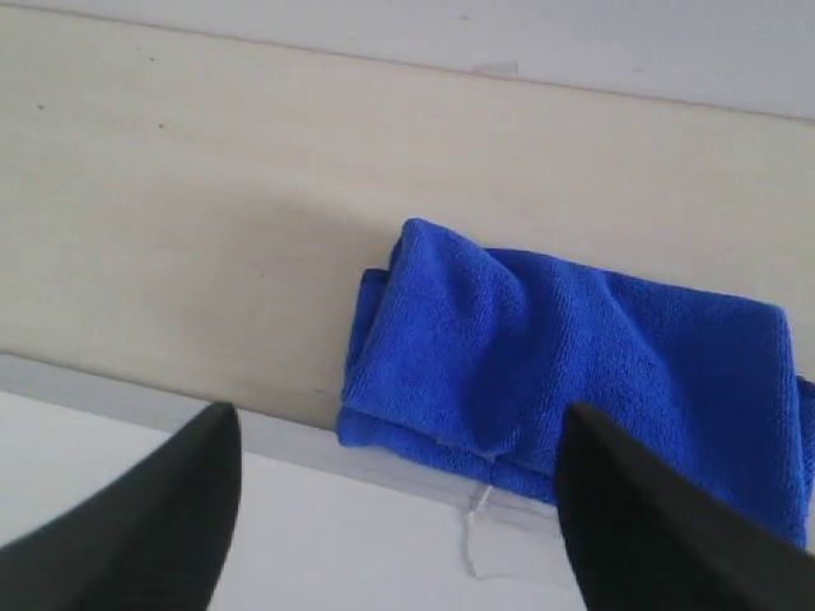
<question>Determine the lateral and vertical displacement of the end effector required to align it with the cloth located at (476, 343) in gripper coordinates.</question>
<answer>2.6 centimeters to the right, then 2.3 centimeters down</answer>
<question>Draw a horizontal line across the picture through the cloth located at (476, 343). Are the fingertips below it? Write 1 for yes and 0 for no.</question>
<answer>1</answer>
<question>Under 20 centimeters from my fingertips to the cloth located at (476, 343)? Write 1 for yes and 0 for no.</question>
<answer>1</answer>
